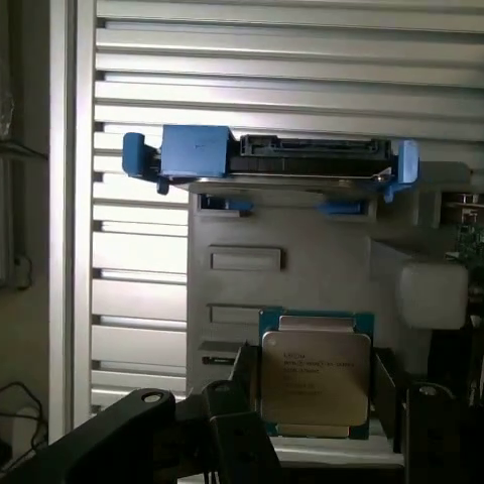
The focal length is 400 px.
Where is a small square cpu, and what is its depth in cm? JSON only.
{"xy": [315, 367], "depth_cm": 14.0}
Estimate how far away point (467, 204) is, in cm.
24.7
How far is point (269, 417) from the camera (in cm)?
14.2
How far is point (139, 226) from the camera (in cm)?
32.3
